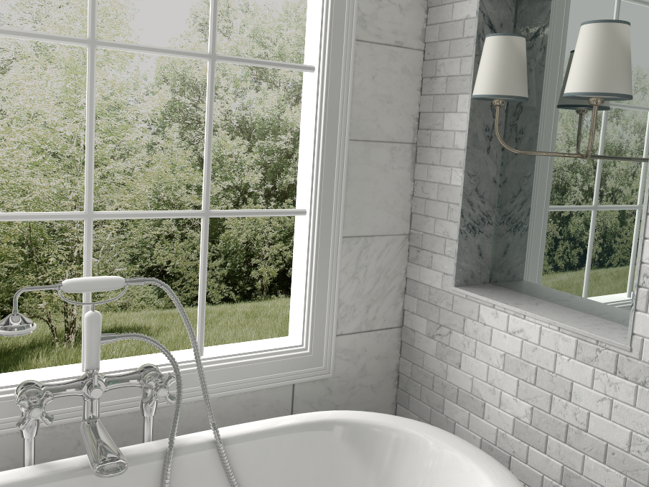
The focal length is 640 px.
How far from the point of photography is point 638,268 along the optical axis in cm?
176

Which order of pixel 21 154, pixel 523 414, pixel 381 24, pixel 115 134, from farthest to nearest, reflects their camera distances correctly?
pixel 115 134 > pixel 21 154 > pixel 381 24 > pixel 523 414

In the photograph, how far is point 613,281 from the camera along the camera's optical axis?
2032 mm

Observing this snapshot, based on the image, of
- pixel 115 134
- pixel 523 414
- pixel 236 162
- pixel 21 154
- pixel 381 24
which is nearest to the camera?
pixel 523 414

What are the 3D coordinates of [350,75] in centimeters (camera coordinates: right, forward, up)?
(10, 230, 62)

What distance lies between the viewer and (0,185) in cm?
632

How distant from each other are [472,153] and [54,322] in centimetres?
582

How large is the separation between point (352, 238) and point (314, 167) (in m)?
0.33

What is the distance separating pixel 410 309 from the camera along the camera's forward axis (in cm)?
260

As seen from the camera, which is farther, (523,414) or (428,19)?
(428,19)

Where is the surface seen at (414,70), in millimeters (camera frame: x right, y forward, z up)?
(351, 2451, 673)

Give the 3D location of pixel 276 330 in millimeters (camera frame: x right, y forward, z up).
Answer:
(-632, 8353, -1132)

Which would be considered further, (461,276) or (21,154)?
(21,154)

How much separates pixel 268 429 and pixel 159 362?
0.43m

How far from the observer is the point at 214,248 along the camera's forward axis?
7.68 meters

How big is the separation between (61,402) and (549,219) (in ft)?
5.61

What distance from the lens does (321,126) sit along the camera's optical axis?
7.47 ft

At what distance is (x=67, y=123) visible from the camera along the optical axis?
6.54m

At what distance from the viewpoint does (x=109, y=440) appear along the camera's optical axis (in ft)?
5.78

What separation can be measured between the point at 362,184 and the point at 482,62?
0.63m

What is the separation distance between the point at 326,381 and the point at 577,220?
1.10m

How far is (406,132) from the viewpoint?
249 centimetres

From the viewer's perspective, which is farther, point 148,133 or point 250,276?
point 250,276
